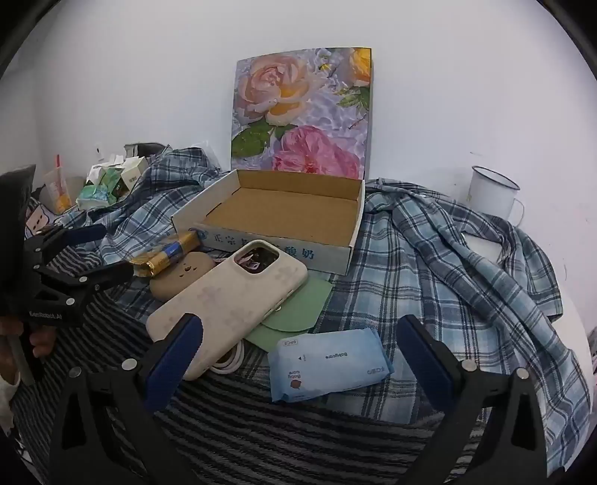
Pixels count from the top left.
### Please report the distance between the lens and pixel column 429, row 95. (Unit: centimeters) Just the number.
32.4

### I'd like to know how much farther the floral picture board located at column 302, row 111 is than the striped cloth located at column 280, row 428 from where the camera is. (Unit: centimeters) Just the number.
27.3

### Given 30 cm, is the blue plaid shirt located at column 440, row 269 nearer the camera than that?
yep

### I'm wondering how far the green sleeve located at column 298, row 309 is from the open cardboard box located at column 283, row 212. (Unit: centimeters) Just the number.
19.1

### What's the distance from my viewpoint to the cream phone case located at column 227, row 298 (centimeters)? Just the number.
18.0

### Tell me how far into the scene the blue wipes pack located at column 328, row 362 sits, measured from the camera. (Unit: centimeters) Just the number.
13.6

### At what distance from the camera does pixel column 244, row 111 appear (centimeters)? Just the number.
42.7

